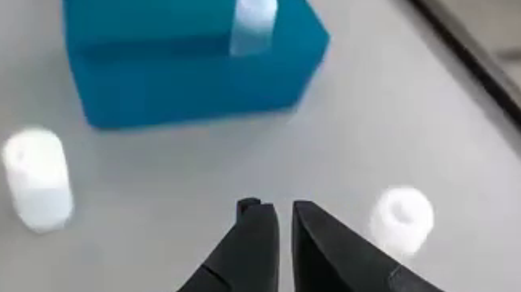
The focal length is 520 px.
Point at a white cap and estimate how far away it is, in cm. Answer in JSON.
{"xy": [32, 149], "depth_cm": 28.7}
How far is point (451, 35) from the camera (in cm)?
52.7
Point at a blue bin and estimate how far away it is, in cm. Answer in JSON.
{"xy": [157, 71], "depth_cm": 36.0}
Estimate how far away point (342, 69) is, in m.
0.486
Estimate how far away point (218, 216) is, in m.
0.354
